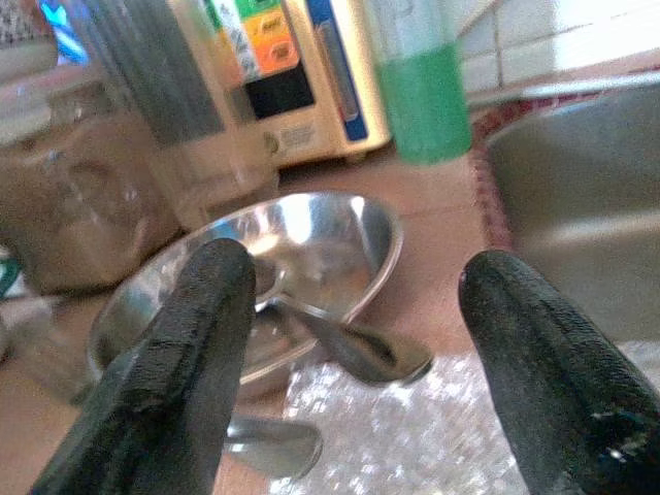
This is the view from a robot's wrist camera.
Estimate how far from the lens pixel (249, 406) is. Tell me briefly.
Pixel (249, 406) is at a depth of 16.4 cm.
Distance of pixel (249, 406) relative to pixel (71, 130)? Tell me briefly.
The segment joining pixel (71, 130) and pixel (249, 406) has a length of 21.5 cm.
Need depth of pixel (431, 93) from the camera. Tell me briefly.
The distance from the camera to pixel (431, 93) is 30.0 cm.
What's the distance from my viewpoint to pixel (260, 113)? Tell me briefly.
In this image, the depth of pixel (260, 113) is roughly 34.0 cm.
Estimate the real-world distance between pixel (431, 93) and pixel (355, 267). Tell me briefly.
Pixel (355, 267) lies at a distance from pixel (431, 93) of about 15.6 cm.
What's the distance to pixel (35, 197) from the camera position? Tell me briefly.
Measured from the camera, pixel (35, 197) is 25.8 cm away.
From where this photo was taken, how far away is pixel (355, 267)? Tell me briefly.
Relative to the camera, pixel (355, 267) sits at a depth of 22.3 cm.
Determine whether pixel (570, 52) is located at a distance greater than 19 cm from the camera.
Yes.
